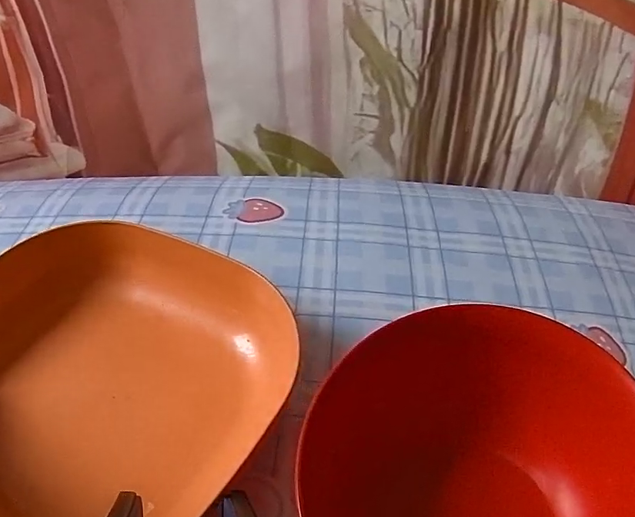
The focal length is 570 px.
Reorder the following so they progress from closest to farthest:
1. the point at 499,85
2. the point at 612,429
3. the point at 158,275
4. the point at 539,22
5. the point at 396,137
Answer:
the point at 612,429 → the point at 158,275 → the point at 539,22 → the point at 499,85 → the point at 396,137

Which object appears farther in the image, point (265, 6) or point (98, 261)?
point (265, 6)

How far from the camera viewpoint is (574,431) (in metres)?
0.175

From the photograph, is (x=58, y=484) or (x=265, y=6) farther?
(x=265, y=6)

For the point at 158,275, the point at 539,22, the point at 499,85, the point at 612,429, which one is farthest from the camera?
the point at 499,85

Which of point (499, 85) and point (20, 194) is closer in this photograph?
point (20, 194)

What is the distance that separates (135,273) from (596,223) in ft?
0.844

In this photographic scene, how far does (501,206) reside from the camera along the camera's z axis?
1.045 ft

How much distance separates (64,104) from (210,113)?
0.113 meters

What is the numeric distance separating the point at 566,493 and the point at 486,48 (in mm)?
267

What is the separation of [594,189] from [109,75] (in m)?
0.348

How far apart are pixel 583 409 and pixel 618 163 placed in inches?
9.85

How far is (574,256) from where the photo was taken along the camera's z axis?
0.283m

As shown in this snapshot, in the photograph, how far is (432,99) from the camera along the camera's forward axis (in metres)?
0.371

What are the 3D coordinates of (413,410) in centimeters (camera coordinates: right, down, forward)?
(3.2, 4.7, 18.1)

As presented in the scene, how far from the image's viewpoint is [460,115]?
375 mm

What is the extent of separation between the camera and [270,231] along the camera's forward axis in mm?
287

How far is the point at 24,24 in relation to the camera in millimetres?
349

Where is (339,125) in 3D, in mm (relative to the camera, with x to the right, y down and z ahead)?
(18, -92, 396)

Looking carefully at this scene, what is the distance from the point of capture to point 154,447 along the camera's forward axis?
0.176 meters

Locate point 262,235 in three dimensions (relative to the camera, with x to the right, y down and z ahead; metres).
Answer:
(-0.027, -0.011, 0.284)

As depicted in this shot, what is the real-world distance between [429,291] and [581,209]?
0.139m

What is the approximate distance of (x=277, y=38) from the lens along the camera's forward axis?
356mm
